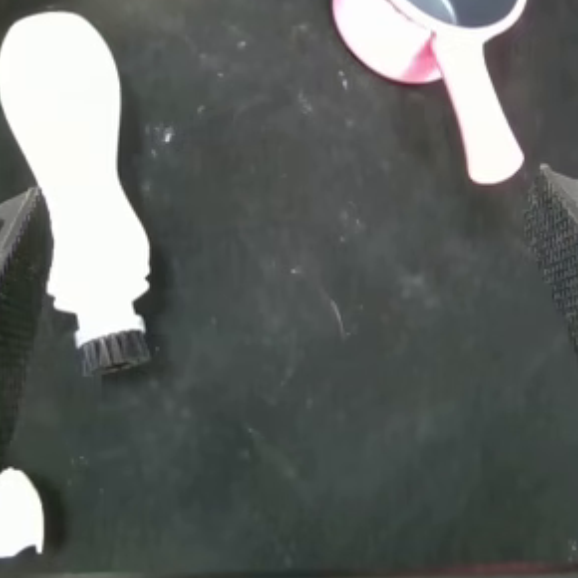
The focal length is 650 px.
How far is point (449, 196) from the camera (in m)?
0.328
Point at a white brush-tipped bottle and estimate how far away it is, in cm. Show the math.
Position in the image: (56, 66)
Edges: (40, 14), (128, 366)
Size in pixels = √((128 - 40)² + (366 - 14)²) = 363 px
Actual size ≈ 14.7 cm
Depth = focal length · actual size / size in pixels = 650 · 14.7 / 363 = 26.3 cm
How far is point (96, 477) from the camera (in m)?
0.246
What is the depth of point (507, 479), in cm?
28.6
